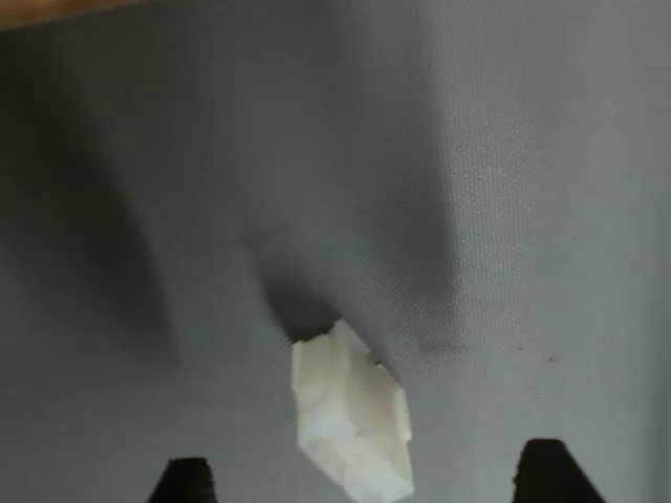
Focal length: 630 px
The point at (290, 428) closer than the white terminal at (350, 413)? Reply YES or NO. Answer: NO
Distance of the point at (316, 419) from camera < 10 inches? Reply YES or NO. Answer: YES
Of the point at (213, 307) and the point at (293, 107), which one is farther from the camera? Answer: the point at (213, 307)
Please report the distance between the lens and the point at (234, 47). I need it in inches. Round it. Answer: 4 inches
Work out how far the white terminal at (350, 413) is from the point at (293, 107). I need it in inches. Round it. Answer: 2 inches
